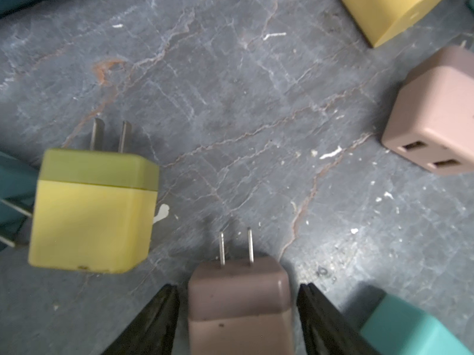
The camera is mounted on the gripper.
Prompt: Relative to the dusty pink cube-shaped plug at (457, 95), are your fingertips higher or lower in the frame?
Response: lower

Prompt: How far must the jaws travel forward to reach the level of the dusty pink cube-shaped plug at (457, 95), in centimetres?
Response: 3.5 cm

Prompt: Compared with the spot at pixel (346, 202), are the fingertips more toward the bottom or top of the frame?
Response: bottom

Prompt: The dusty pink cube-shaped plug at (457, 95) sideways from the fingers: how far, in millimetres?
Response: 101 mm right

